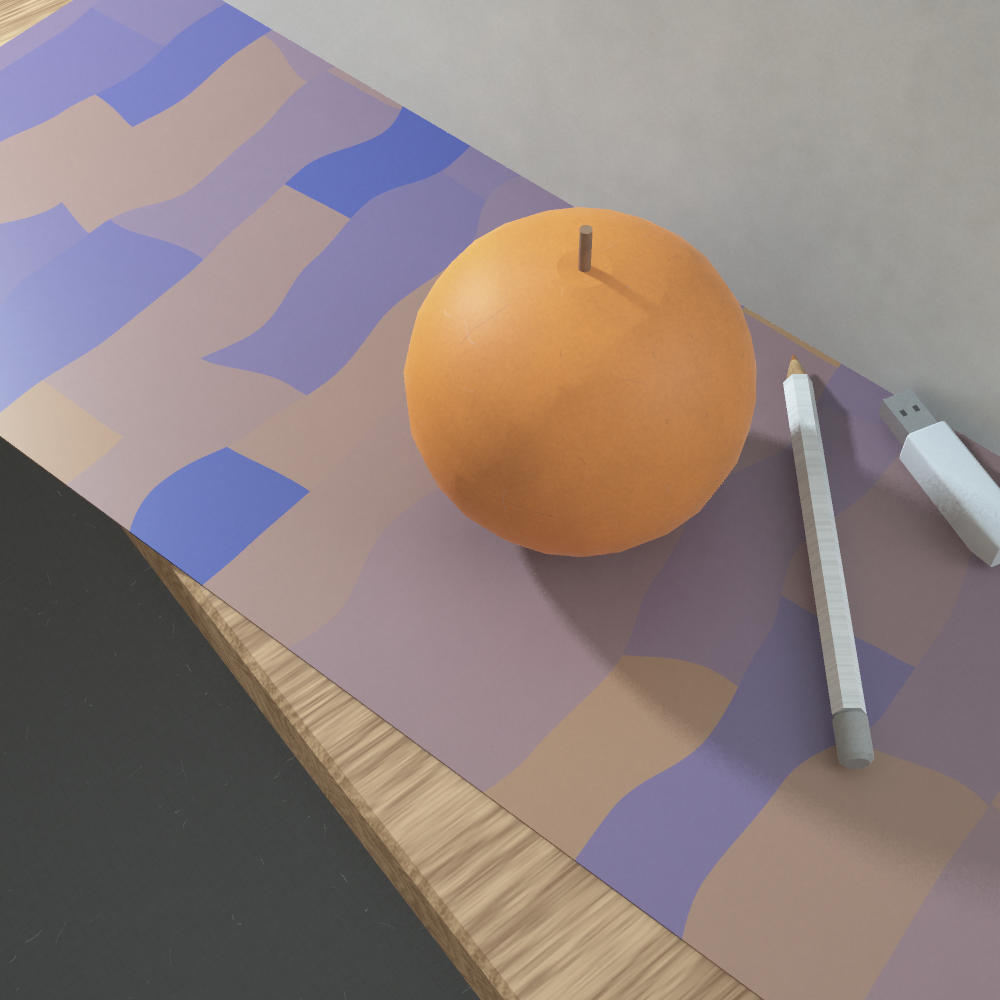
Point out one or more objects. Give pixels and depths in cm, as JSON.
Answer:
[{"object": "plug", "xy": [947, 474], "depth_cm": 30.8}]

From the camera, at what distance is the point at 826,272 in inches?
12.75

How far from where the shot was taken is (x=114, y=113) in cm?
40.3

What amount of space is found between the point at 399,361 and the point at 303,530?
56mm

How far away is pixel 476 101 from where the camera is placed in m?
0.376

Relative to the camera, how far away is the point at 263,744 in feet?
3.934

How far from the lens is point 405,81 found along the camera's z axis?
0.393 meters

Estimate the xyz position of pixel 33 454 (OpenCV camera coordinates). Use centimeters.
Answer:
(-11.4, -1.1, 32.9)

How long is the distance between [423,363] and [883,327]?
0.388ft

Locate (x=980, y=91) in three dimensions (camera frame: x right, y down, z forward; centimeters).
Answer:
(9.4, -8.0, 26.3)

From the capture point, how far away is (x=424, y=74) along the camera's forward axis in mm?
384

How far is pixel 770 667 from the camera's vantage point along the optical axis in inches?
11.48

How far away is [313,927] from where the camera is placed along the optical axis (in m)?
1.104

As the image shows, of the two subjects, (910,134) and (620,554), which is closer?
(910,134)

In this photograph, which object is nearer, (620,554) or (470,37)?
(620,554)

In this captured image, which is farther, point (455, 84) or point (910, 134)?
point (455, 84)

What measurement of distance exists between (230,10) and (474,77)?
0.108 m

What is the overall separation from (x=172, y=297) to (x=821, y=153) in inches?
6.72
